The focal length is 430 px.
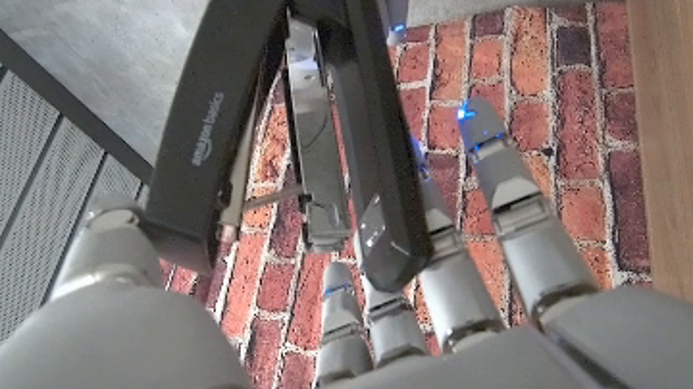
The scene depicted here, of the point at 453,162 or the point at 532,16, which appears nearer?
the point at 453,162

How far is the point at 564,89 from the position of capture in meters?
0.772

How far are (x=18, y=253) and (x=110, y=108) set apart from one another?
514 millimetres

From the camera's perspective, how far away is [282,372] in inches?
26.04

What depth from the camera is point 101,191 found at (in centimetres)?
151.4

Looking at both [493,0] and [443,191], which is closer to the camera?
[443,191]

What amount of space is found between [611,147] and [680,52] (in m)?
0.165

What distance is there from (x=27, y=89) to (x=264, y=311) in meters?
1.111

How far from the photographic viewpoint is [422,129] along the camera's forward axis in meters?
0.815

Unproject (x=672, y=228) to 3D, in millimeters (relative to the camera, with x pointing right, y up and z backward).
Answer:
(388, -41, -540)

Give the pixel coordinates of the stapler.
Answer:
(291, 103)

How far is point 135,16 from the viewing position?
109.2 cm

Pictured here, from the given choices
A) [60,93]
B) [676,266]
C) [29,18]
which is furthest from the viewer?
[60,93]

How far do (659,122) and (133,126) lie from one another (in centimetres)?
148.3

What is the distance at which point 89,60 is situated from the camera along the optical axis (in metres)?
1.253

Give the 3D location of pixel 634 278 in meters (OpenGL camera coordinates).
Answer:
(0.388, -0.108, -0.602)

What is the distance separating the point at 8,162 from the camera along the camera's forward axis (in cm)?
121.8

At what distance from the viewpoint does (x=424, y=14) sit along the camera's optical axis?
970 millimetres
